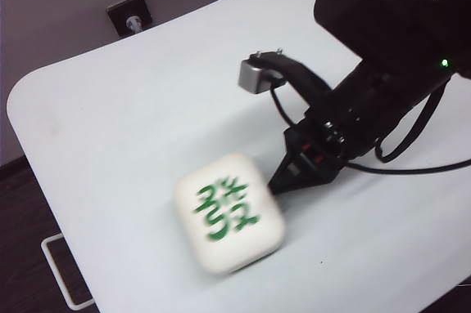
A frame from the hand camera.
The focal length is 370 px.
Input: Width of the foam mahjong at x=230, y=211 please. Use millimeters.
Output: Approximately 86 mm
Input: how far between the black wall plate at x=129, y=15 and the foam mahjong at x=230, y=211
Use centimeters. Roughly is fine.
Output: Approximately 71 cm
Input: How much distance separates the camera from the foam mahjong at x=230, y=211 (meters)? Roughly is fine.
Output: Approximately 0.34 m
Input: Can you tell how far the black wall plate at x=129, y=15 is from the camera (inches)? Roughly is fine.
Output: Approximately 33 in
